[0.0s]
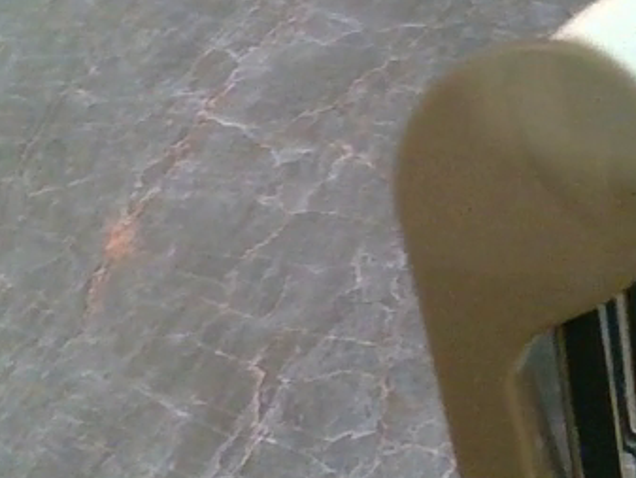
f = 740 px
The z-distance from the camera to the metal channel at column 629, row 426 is 7.7cm.
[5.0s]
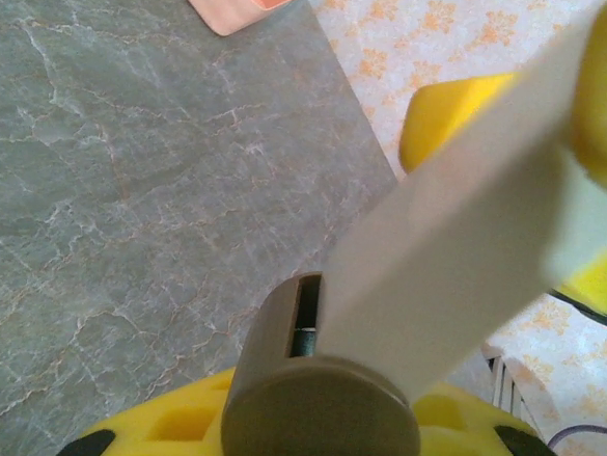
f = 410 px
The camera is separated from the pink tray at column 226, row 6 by 32.2cm.
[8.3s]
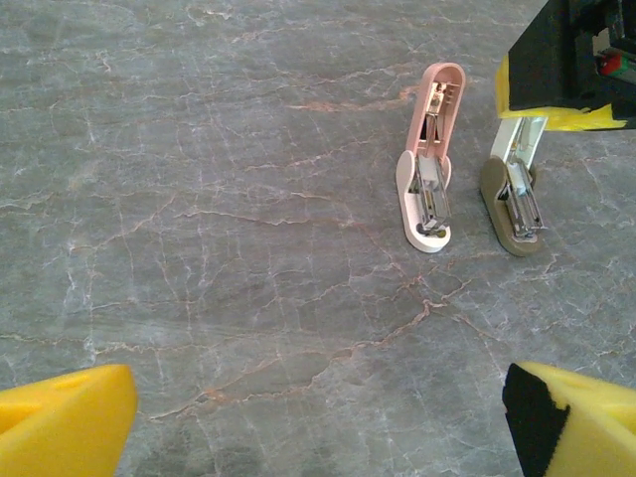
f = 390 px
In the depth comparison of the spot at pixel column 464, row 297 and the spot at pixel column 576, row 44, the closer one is the spot at pixel column 576, row 44.
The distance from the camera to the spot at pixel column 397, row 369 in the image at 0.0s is 21.1cm.
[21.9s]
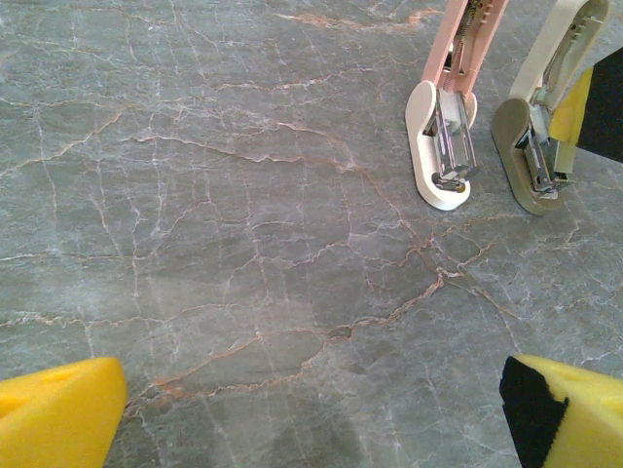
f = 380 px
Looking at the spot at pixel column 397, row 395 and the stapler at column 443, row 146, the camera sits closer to the spot at pixel column 397, row 395.
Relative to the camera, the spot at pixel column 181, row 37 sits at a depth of 19.0cm.
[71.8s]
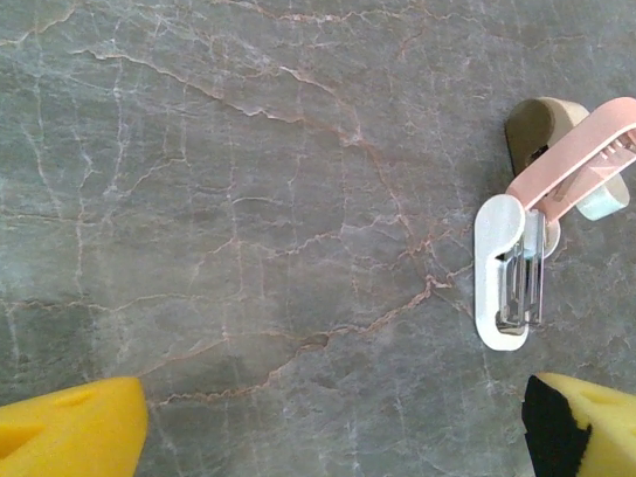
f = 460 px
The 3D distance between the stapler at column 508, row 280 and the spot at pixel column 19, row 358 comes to 17.9cm.
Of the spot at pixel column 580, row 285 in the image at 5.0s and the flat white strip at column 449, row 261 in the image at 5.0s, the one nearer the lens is the flat white strip at column 449, row 261 in the image at 5.0s.
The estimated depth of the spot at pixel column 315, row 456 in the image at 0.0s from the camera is 19.9cm.
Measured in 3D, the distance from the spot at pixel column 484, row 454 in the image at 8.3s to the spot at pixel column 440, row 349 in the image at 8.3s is 5.2cm.
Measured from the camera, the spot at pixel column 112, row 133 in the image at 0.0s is 29.0cm away.
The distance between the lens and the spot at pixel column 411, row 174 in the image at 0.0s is 7.0cm.
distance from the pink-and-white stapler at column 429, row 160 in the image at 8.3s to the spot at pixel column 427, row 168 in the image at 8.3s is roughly 0.7cm
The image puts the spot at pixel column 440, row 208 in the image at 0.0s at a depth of 7.0cm.
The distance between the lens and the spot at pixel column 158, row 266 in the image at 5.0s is 18.9cm.
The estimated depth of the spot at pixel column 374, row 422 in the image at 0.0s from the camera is 20.3cm.
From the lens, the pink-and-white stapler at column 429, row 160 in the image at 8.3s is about 25.1cm away.
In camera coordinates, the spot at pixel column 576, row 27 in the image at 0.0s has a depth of 6.4cm.
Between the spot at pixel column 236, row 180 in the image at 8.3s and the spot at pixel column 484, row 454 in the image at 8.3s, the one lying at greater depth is the spot at pixel column 236, row 180 in the image at 8.3s.
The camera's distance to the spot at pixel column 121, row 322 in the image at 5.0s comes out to 16.2cm.
